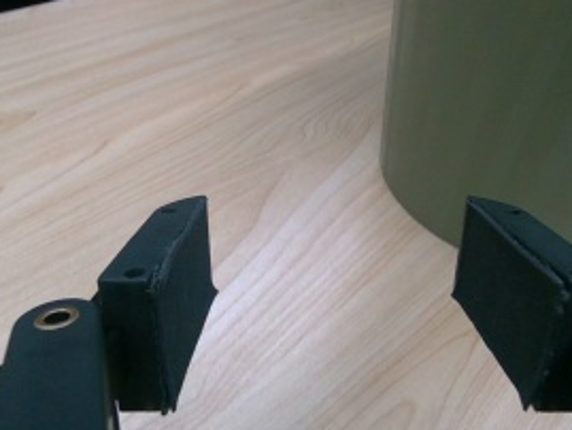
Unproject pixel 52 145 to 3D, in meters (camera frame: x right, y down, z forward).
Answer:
(-0.140, -0.041, 0.281)

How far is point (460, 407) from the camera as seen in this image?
0.558 ft

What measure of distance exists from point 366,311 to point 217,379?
2.73 inches

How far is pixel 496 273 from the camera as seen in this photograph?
0.090 m

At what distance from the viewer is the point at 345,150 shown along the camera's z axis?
11.24 inches

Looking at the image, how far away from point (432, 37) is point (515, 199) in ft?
0.251

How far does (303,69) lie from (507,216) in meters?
0.292

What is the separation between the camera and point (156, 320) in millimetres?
74

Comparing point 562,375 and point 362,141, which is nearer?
point 562,375

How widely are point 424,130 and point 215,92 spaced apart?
0.561 ft

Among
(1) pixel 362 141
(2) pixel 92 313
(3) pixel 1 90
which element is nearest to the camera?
(2) pixel 92 313

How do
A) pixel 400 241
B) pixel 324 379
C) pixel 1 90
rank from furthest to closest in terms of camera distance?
pixel 1 90, pixel 400 241, pixel 324 379

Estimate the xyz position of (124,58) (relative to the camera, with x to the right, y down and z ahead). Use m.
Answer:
(-0.126, -0.122, 0.367)

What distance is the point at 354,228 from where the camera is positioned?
0.778 feet

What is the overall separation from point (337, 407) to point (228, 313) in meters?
0.060

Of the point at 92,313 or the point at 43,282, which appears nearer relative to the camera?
the point at 92,313

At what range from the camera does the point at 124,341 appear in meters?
0.075

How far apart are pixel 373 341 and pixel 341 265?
43 millimetres

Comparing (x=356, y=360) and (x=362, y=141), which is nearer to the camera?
(x=356, y=360)

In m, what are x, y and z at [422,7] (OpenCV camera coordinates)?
(0.055, -0.084, 0.186)

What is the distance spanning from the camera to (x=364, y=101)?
329 mm

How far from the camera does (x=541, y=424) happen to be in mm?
166

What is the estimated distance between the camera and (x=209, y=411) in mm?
167
